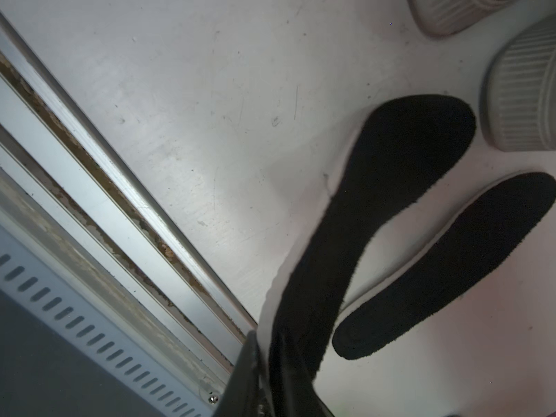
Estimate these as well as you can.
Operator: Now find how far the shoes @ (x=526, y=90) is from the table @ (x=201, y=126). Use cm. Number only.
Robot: 20.8
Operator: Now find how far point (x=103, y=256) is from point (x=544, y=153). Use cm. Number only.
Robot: 37.9
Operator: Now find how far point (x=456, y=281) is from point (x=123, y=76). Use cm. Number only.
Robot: 31.9
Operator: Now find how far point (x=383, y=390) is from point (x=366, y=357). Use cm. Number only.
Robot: 6.5
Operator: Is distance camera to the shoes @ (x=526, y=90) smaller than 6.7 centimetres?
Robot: No
